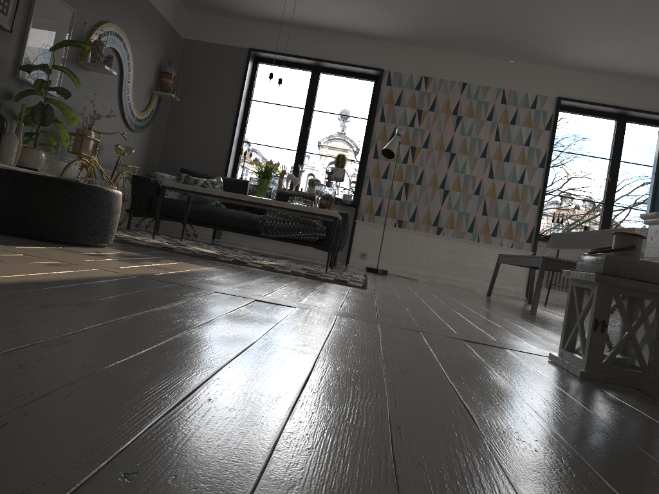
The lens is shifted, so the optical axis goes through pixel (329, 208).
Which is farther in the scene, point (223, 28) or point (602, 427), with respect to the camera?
point (223, 28)

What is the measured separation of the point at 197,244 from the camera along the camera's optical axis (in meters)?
5.23

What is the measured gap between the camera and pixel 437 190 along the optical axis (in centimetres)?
738

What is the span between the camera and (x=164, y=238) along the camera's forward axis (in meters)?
5.21

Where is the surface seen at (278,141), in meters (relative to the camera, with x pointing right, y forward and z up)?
(-3.47, 39.11, 4.60)

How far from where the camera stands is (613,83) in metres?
7.31

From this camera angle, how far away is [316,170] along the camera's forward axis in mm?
38781

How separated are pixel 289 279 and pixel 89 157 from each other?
296 centimetres

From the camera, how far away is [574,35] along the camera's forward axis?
6316 mm

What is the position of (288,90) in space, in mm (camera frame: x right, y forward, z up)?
(-2820, 39288, 8128)

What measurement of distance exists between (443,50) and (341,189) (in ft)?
102

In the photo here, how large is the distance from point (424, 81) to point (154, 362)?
693 cm

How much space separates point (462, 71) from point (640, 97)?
2268mm

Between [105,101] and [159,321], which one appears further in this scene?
[105,101]

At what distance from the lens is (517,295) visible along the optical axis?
7195 millimetres

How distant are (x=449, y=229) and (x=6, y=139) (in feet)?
16.7

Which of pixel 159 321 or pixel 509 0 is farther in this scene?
pixel 509 0

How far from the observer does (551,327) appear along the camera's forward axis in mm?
3489

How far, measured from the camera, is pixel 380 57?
755 cm

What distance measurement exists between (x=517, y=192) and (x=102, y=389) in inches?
278

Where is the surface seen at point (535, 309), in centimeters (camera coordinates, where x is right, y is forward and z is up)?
(157, 434, -78)

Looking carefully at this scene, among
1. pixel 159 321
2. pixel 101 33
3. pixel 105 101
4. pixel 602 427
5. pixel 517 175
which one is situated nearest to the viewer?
pixel 602 427

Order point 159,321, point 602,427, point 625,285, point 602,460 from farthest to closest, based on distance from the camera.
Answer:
point 625,285, point 159,321, point 602,427, point 602,460
